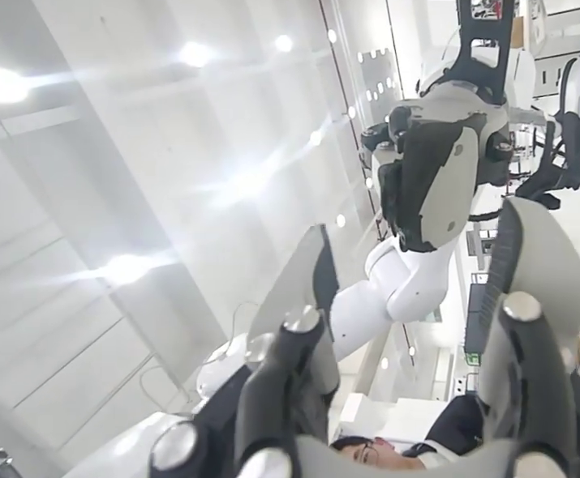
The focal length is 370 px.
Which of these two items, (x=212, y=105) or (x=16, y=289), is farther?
(x=212, y=105)

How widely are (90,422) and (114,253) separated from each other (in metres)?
1.885

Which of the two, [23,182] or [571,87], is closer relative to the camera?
[571,87]

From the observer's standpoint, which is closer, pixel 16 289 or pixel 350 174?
pixel 16 289

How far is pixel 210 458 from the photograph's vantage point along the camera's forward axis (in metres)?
0.078

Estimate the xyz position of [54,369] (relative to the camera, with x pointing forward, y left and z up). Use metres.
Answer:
(4.853, 2.301, -1.363)

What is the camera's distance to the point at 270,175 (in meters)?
5.739

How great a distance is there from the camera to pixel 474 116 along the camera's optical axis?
0.172m

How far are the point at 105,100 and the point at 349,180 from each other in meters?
3.662

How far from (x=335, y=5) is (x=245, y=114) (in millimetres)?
2859

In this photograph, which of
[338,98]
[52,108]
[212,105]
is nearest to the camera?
[52,108]

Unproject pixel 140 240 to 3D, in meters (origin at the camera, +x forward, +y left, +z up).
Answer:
(5.036, 1.627, 0.000)

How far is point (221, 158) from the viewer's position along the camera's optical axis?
17.428 ft

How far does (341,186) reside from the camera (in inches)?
258.66

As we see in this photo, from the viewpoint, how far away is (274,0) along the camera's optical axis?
19.030 feet

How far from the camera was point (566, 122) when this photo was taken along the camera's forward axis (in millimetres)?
1974

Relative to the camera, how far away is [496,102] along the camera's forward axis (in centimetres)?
22.0

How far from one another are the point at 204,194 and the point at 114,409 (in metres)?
2.698

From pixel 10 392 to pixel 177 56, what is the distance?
399.2 centimetres

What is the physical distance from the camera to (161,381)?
548.1 centimetres

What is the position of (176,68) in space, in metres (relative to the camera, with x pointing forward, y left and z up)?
(5.044, 1.295, 2.121)

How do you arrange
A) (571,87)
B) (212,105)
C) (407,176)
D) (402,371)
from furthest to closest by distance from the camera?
1. (402,371)
2. (212,105)
3. (571,87)
4. (407,176)

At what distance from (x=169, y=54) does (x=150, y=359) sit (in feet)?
12.438
